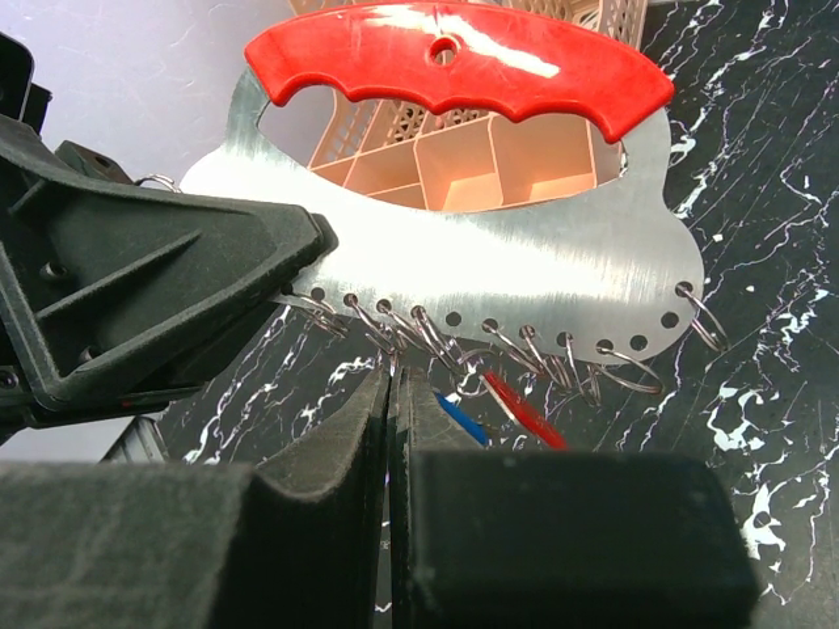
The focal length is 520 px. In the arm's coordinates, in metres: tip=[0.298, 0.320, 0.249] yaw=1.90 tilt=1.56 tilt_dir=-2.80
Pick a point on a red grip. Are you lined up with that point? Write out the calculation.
Red grip: pixel (522, 64)
Going straight down, the gripper lands at: (623, 550)
Gap right in the picture ≈ 0.066 m, after correcting for the viewing angle (in raw pixels, the point is left of the landing spot)
Gap up in the picture ≈ 0.056 m
Picture right, in the arm's axes = (cos(yaw), sin(yaw)) = (cos(1.90), sin(1.90)) = (-0.323, 0.946)
Picture up, in the arm's axes = (-sin(yaw), cos(yaw)) = (-0.946, -0.323)
Move = gap right × picture right + gap up × picture up = 0.066 × (-0.323, 0.946) + 0.056 × (-0.946, -0.323) = (-0.074, 0.044) m
Goal = tip + move = (0.298, 0.320) + (-0.074, 0.044) = (0.224, 0.364) m
Distance to move = √((-0.074)² + 0.044²) = 0.086 m
Lined up (within 0.02 m)? 0.086 ≥ 0.02, so no
